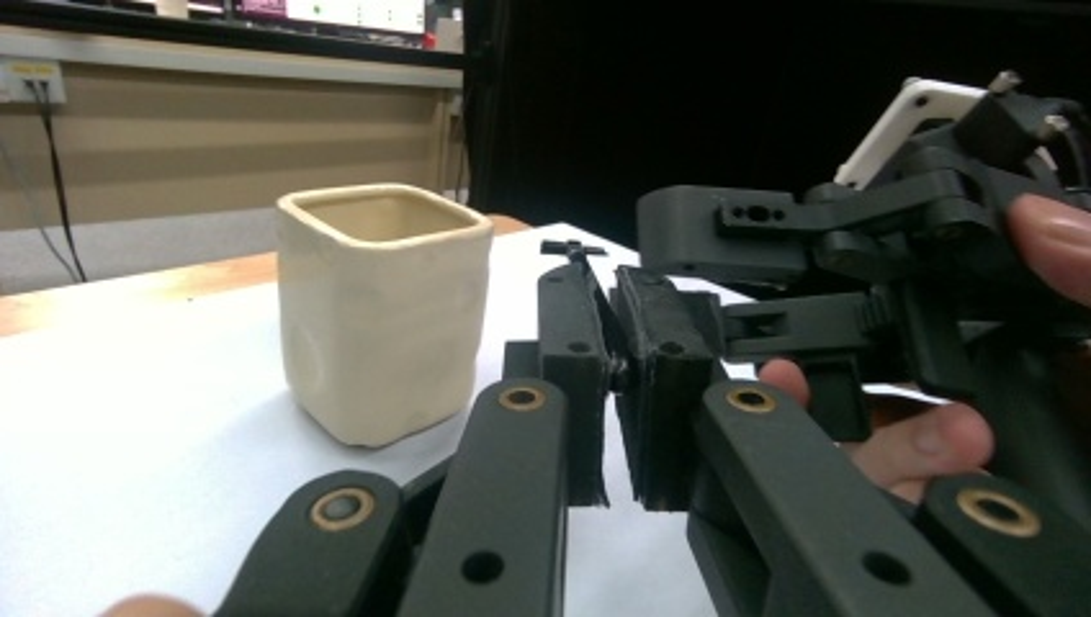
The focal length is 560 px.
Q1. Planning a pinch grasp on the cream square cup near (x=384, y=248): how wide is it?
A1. Around 9.4cm, I'd say.

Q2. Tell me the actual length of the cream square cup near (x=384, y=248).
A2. I make the cream square cup near (x=384, y=248) about 13.3cm.

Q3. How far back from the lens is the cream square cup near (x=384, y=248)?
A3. Approximately 22.0cm.

